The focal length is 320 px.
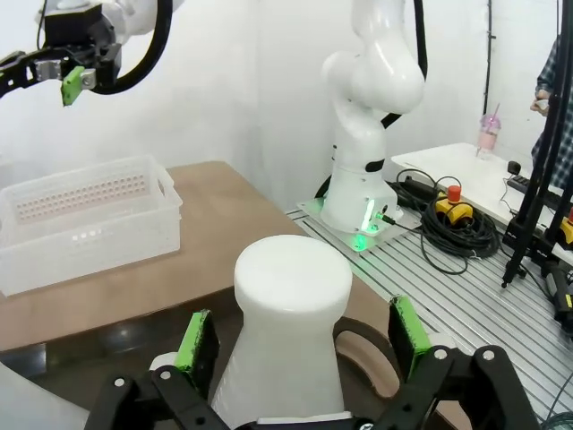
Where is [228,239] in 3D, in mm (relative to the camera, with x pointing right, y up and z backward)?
(-79, -28, -450)

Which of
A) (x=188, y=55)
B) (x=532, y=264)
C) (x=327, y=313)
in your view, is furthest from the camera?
(x=188, y=55)

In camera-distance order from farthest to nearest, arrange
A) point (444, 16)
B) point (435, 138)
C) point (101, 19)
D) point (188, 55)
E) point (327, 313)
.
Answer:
1. point (435, 138)
2. point (444, 16)
3. point (188, 55)
4. point (101, 19)
5. point (327, 313)

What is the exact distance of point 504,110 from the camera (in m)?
2.32

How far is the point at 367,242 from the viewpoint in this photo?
2.313ft

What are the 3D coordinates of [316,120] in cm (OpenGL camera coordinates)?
(16.3, 51.8, -164.5)

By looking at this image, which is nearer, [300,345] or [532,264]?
[300,345]

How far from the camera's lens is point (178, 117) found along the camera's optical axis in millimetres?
1261

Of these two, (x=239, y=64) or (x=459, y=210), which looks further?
(x=239, y=64)

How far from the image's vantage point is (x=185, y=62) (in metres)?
1.17

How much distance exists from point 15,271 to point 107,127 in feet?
3.15

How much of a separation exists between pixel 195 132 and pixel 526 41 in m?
2.77

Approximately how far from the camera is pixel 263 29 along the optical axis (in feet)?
4.16

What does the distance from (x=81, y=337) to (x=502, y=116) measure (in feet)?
10.44

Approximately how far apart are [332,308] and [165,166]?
1.34 metres

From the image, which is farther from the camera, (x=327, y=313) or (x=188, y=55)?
(x=188, y=55)

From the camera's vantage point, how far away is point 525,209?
0.69 m

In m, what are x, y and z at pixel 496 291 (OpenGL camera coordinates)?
(0.446, -0.153, -0.575)

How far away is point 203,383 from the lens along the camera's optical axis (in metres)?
0.11

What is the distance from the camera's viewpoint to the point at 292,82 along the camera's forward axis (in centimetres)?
146.9

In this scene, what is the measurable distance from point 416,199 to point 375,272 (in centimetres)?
39.8

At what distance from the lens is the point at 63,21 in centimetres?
22.3

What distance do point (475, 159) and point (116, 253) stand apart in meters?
1.31
